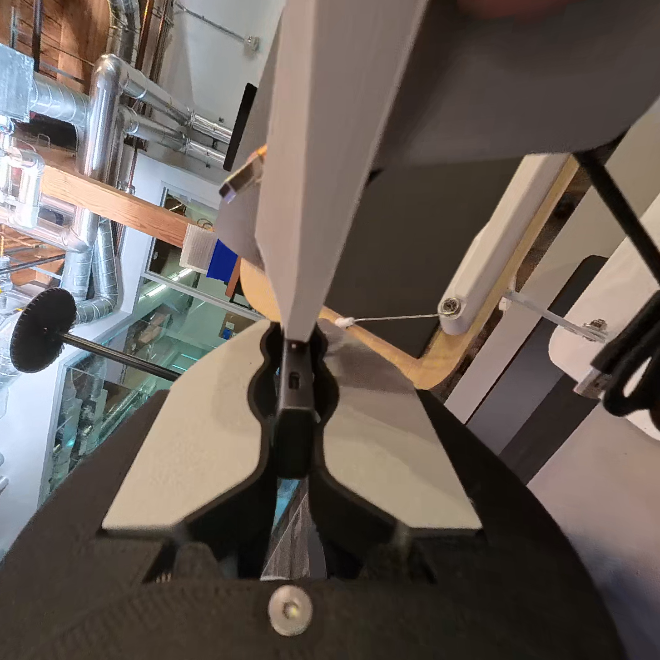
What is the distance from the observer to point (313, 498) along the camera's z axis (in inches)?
2.94

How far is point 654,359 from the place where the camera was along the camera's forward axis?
0.150 m

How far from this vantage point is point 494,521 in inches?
2.54

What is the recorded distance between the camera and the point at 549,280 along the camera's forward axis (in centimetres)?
44.0

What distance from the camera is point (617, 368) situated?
150 mm

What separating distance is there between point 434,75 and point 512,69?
0.037ft

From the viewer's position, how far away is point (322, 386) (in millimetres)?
100

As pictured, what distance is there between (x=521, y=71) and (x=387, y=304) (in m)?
0.209

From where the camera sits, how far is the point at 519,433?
1.257ft

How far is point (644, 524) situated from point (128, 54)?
3.863m

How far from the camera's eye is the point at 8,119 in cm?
188.6

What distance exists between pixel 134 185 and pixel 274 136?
4272mm

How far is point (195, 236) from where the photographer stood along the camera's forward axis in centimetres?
146.1

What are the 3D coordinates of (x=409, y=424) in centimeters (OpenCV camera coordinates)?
(1.7, 2.2, 8.4)

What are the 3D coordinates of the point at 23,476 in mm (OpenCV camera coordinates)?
(-2969, 1425, 3136)

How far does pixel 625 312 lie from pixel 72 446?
5.686 meters

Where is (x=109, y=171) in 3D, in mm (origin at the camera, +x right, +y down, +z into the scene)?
(-1661, -1163, 2655)

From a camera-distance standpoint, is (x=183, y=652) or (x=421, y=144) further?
(x=421, y=144)

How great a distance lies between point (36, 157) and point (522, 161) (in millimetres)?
2759
